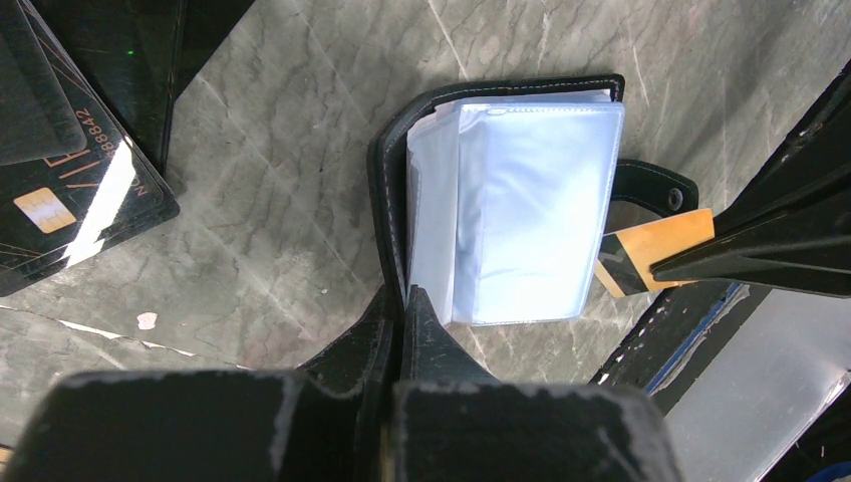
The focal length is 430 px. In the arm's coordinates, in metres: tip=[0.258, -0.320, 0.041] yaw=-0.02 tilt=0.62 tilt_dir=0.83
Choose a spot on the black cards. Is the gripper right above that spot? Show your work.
Black cards: pixel (70, 190)
Spot straight below the gripper: (385, 268)
Gap right in the picture ≈ -0.088 m
Gap up in the picture ≈ 0.043 m
Picture right, in the arm's axes = (cos(yaw), sin(yaw)) = (cos(-0.02), sin(-0.02)) = (1.000, -0.020)
Picture up, in the arm's axes = (-sin(yaw), cos(yaw)) = (0.020, 1.000)
Move = gap right * picture right + gap up * picture up = -0.088 * (1.000, -0.020) + 0.043 * (0.020, 1.000) = (-0.087, 0.045) m
Goal = tip + move = (0.258, -0.320) + (-0.087, 0.045) = (0.171, -0.275) m
Length of the move = sqrt((-0.087)^2 + 0.045^2) = 0.098 m
Lined up (within 0.02 m)? 0.098 >= 0.02, so no
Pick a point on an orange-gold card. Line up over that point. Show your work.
Orange-gold card: pixel (647, 245)
Spot straight below the gripper: (385, 268)
Gap right in the picture ≈ 0.118 m
Gap up in the picture ≈ -0.004 m
Picture right, in the arm's axes = (cos(yaw), sin(yaw)) = (cos(-0.02), sin(-0.02)) = (1.000, -0.020)
Picture up, in the arm's axes = (-sin(yaw), cos(yaw)) = (0.020, 1.000)
Move = gap right * picture right + gap up * picture up = 0.118 * (1.000, -0.020) + (-0.004) * (0.020, 1.000) = (0.118, -0.006) m
Goal = tip + move = (0.258, -0.320) + (0.118, -0.006) = (0.376, -0.326) m
Length of the move = sqrt(0.118^2 + (-0.006)^2) = 0.118 m
Lined up before the move (within 0.02 m)? 0.118 >= 0.02, so no
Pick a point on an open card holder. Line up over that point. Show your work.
Open card holder: pixel (522, 201)
Spot straight below the gripper: (385, 268)
Gap right in the picture ≈ 0.053 m
Gap up in the picture ≈ 0.023 m
Picture right, in the arm's axes = (cos(yaw), sin(yaw)) = (cos(-0.02), sin(-0.02)) = (1.000, -0.020)
Picture up, in the arm's axes = (-sin(yaw), cos(yaw)) = (0.020, 1.000)
Move = gap right * picture right + gap up * picture up = 0.053 * (1.000, -0.020) + 0.023 * (0.020, 1.000) = (0.053, 0.022) m
Goal = tip + move = (0.258, -0.320) + (0.053, 0.022) = (0.311, -0.298) m
Length of the move = sqrt(0.053^2 + 0.022^2) = 0.057 m
Lined up before the move (within 0.02 m)? 0.057 >= 0.02, so no
